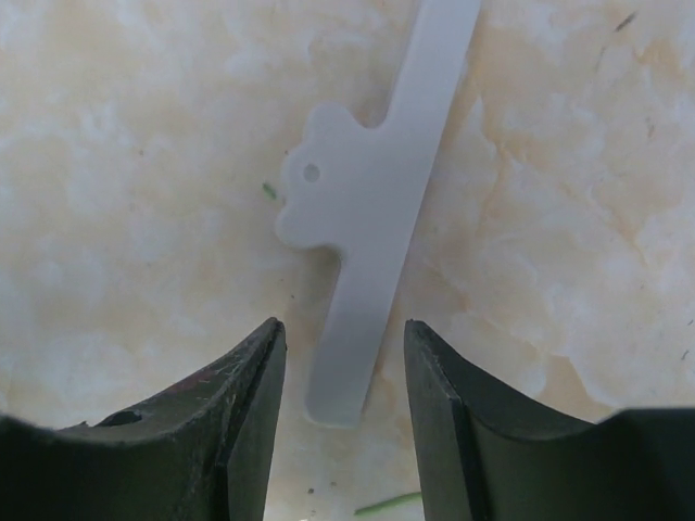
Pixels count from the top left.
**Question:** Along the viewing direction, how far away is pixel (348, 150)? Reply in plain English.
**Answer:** The distance from the camera to pixel (348, 150) is 15.5 centimeters.

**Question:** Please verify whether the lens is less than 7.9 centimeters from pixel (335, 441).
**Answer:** no

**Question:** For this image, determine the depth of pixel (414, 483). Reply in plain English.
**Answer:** The distance from the camera to pixel (414, 483) is 15.7 centimeters.

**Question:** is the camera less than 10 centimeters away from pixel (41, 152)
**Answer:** no

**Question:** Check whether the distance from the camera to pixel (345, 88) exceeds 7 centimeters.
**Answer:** yes

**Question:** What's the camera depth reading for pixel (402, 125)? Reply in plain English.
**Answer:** In camera coordinates, pixel (402, 125) has a depth of 15.5 centimeters.

